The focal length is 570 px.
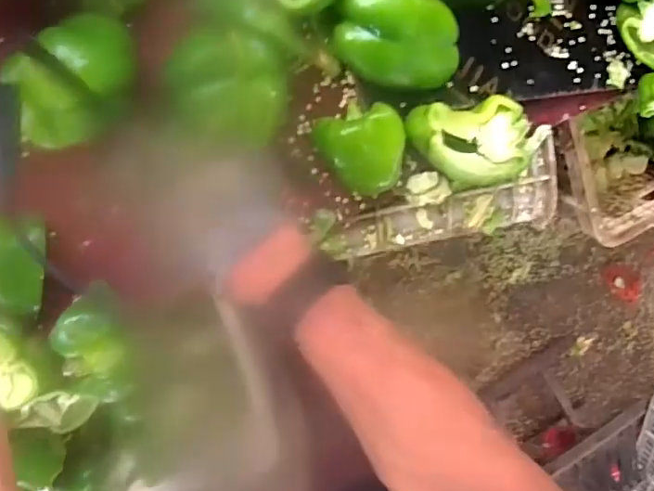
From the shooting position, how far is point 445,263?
913 mm

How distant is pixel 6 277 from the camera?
1.353ft

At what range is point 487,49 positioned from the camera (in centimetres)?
47.3

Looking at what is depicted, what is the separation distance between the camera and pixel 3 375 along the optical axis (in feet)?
1.386

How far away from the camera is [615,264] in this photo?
1.010 metres

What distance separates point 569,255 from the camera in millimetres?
993

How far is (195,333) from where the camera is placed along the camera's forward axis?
1.840 feet

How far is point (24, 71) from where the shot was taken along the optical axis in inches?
12.91

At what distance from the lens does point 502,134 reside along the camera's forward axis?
45.7cm
